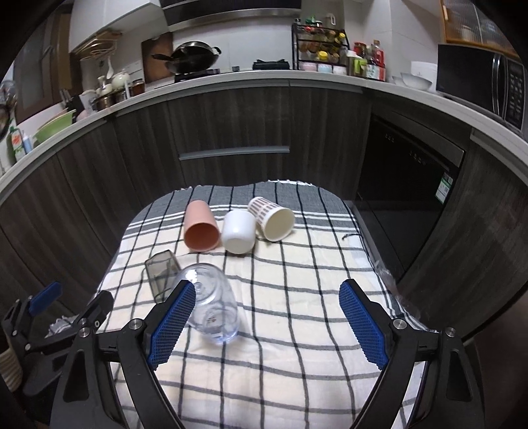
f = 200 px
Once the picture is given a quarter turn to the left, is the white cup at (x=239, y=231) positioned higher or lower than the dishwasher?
Lower
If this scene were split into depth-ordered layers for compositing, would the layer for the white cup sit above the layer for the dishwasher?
Yes
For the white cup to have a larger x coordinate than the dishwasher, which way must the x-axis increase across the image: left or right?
Left
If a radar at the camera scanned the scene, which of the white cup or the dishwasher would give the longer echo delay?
The dishwasher
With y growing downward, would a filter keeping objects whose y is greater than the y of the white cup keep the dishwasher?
No
